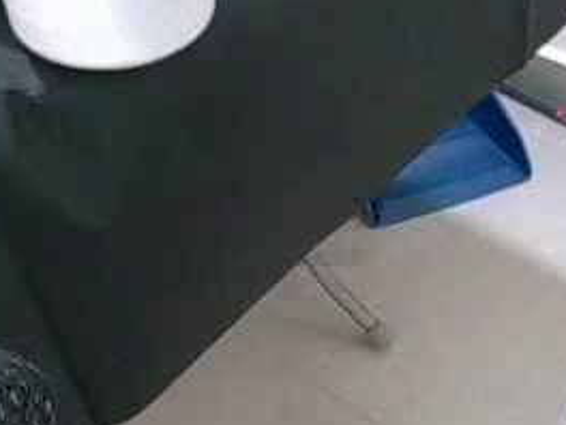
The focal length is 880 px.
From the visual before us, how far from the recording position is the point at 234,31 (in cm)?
24.8

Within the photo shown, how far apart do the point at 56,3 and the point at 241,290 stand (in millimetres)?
120

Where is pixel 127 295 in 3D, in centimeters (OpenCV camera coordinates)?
(-4.5, 2.4, 25.1)

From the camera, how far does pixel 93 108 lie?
0.726 ft

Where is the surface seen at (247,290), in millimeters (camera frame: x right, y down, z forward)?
(-12, 27, 295)

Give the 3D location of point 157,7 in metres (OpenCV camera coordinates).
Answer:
(-0.030, -0.048, 0.209)

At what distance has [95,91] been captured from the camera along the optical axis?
0.222 meters

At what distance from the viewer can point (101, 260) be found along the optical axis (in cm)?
24.0

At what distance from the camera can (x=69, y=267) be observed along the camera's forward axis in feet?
0.763

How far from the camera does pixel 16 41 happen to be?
231 mm

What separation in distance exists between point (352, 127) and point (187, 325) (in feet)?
0.295

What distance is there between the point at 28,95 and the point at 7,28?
1.10 inches

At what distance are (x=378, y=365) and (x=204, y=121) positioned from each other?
32.54 inches

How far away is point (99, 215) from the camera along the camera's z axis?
0.766 feet

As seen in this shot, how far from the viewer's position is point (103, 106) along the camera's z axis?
8.78 inches

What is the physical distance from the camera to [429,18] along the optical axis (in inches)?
12.61
